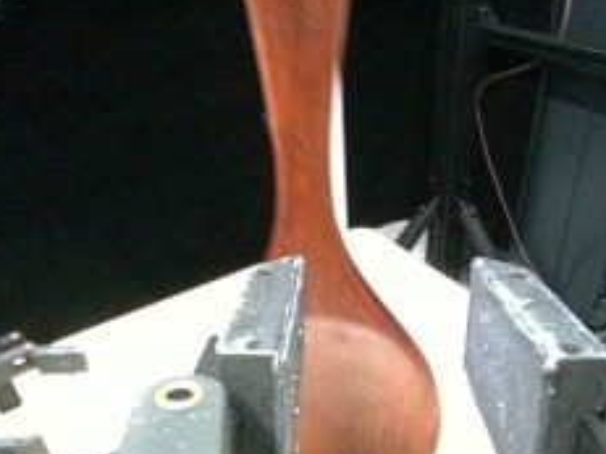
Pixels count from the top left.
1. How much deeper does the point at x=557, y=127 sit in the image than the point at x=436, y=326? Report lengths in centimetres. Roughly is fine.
The point at x=557, y=127 is farther from the camera than the point at x=436, y=326 by 73 cm.
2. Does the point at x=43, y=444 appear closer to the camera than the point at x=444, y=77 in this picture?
yes
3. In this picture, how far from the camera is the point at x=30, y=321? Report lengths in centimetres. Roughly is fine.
From where the picture was taken, the point at x=30, y=321 is about 109 cm away.
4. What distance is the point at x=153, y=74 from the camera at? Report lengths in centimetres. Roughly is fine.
The point at x=153, y=74 is at a depth of 104 cm.
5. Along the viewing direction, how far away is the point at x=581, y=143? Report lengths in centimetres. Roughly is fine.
The point at x=581, y=143 lies at roughly 128 cm from the camera.
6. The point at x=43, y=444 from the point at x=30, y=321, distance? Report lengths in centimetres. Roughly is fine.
The distance of the point at x=43, y=444 from the point at x=30, y=321 is about 82 cm.
